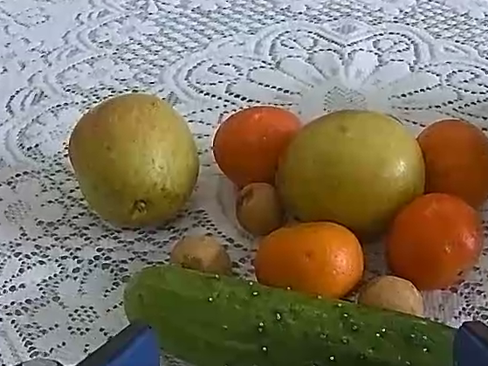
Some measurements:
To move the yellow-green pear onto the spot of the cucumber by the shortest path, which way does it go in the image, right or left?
right

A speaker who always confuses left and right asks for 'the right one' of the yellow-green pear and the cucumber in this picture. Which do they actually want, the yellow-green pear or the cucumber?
the yellow-green pear

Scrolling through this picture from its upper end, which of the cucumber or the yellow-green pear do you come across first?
the yellow-green pear

